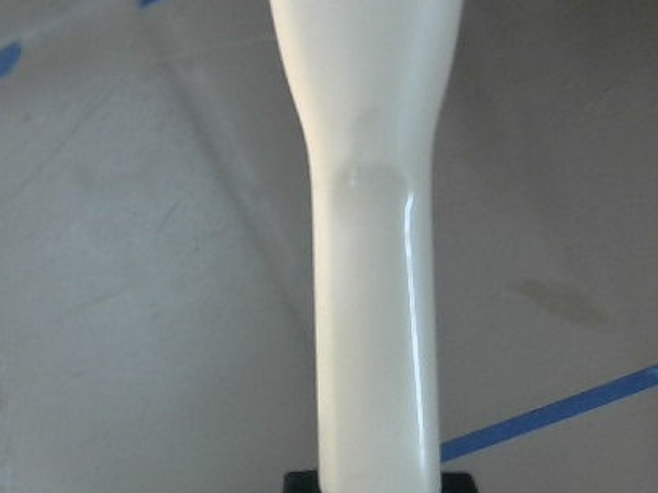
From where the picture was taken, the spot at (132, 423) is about 13.0 inches away.
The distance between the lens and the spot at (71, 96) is 11.3 inches.
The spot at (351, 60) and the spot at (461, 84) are 5.5 inches apart.
